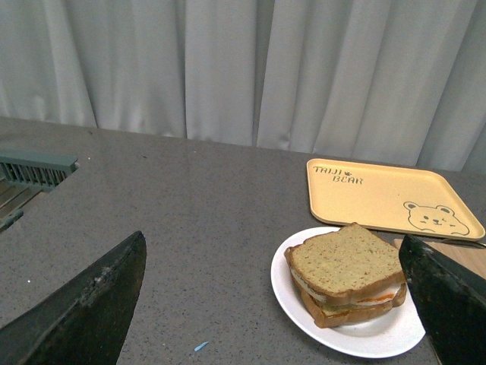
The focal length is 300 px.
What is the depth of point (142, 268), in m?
0.096
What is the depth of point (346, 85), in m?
0.657
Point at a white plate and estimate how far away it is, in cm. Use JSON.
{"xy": [358, 336], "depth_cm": 34.7}
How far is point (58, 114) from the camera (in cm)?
82.9
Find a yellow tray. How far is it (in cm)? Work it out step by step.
Position in the image: (397, 199)
Opposite edges: (309, 188), (468, 208)
Apparent span = sqrt((468 - 309)**2 + (208 - 188)**2) = 160 px
True span ~ 31.1 cm
Distance from the camera = focal length * true span / apparent span = 300 * 31.1 / 160 = 58.3 cm
